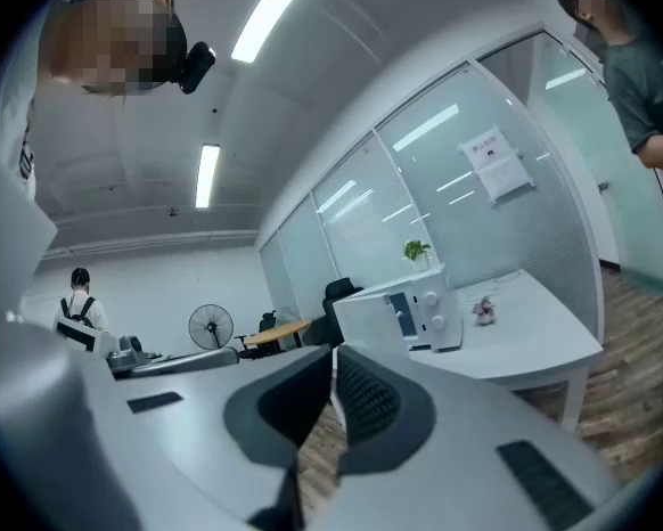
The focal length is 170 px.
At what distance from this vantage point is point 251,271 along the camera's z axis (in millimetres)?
3579

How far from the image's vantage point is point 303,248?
2.447 meters

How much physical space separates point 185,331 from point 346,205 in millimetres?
3570

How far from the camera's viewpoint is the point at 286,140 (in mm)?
2431

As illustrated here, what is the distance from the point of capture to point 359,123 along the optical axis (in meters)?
1.475

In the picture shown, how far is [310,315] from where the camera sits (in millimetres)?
2572

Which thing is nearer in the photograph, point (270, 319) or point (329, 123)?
point (329, 123)

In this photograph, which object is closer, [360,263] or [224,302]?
[360,263]

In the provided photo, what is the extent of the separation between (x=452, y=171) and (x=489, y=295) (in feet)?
3.021

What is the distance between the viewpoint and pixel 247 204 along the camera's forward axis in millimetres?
3132

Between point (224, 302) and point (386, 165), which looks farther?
point (224, 302)

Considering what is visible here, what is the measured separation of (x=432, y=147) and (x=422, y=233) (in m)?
0.707

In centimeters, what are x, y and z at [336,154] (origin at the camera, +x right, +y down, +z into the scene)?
(5.0, -127.4, 175.3)

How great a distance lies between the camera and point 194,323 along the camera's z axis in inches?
100.19

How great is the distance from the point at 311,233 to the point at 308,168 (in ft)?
2.960

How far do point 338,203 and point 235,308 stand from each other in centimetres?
290.0

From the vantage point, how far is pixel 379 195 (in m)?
1.479

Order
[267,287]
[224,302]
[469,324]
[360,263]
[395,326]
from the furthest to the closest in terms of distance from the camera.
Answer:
[267,287]
[224,302]
[360,263]
[469,324]
[395,326]

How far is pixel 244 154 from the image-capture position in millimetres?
2492

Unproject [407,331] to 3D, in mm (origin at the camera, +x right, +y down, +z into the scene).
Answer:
(279, 245, 582)

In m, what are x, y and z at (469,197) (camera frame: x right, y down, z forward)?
(0.981, -0.480, 0.959)

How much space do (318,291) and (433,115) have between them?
230.2cm

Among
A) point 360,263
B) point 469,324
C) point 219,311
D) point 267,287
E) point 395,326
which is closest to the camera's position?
point 395,326
